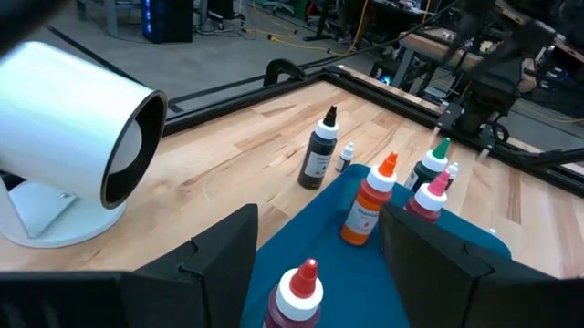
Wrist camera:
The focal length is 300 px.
**Question:** A robot ignoring depth compares the image sizes of the red-topped bottle seen at (293,312) and the black bottle seen at (323,136). Would it underestimate or overestimate the true size of the black bottle seen at (323,136) relative to the red-topped bottle seen at (293,312)?
**Answer:** underestimate

**Question:** If you crop this photo a little at a time from the bottom edge, which of the red-topped bottle seen at (293,312) or the black bottle seen at (323,136) gets cut off first?
**Answer:** the red-topped bottle

